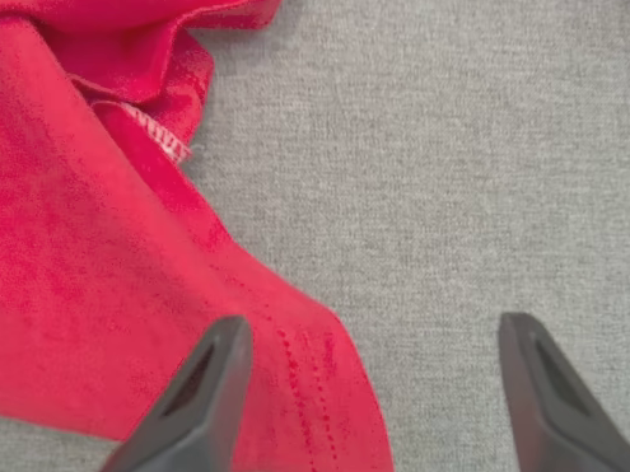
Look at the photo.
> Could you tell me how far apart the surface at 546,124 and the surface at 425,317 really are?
Around 7.6 cm.
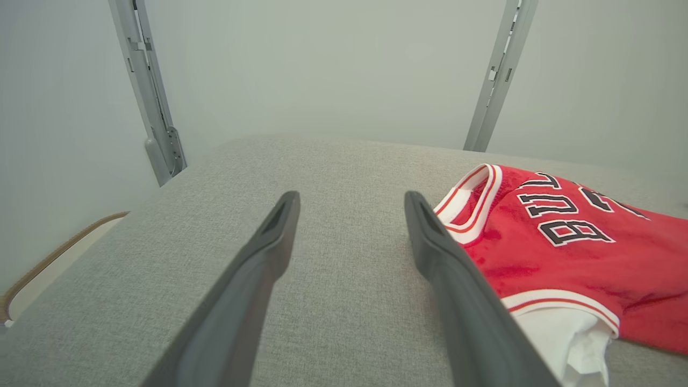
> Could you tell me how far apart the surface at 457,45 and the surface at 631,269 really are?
Around 65.3 cm.
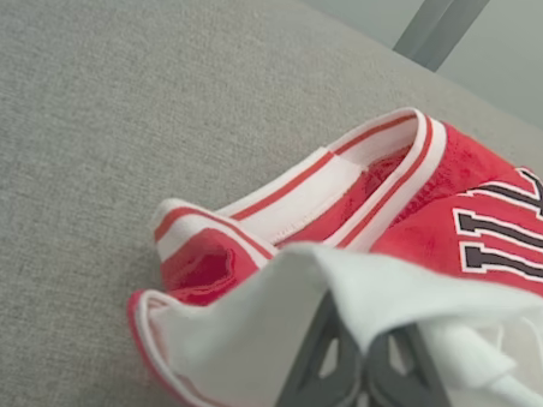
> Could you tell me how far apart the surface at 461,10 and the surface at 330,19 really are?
Around 38.0 cm.
